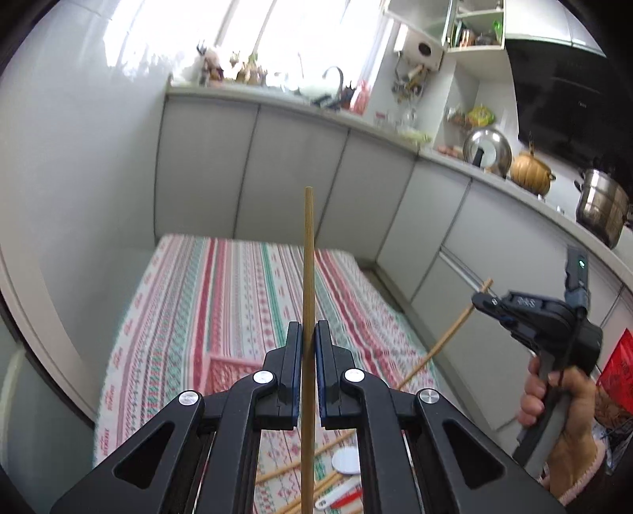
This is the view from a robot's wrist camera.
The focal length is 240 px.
far object the pink basket seen at <230, 370> vs pixel <460, 443>	the pink basket seen at <230, 370>
range the white spoon seen at <346, 461> to the striped tablecloth seen at <222, 285>	16.9 inches
nearer item, pixel <408, 131> vs the white spoon seen at <346, 461>	the white spoon seen at <346, 461>
distance the pink basket seen at <230, 370> to pixel <460, 443>	10.6 inches
sensor-to-striped tablecloth seen at <222, 285> distance	20.4 inches
nearest pick (pixel <352, 312>, pixel <460, 148>)	pixel <352, 312>
